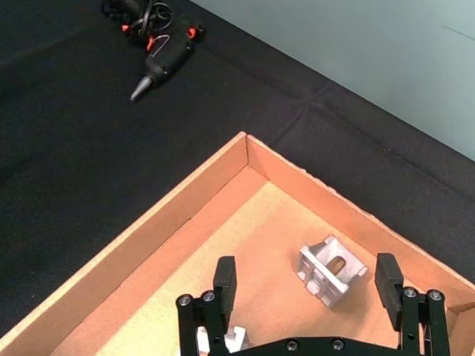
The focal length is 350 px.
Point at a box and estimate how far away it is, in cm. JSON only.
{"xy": [251, 207], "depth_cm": 27.1}
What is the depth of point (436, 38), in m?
0.54
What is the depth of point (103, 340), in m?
0.21
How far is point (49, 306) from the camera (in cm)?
18.7
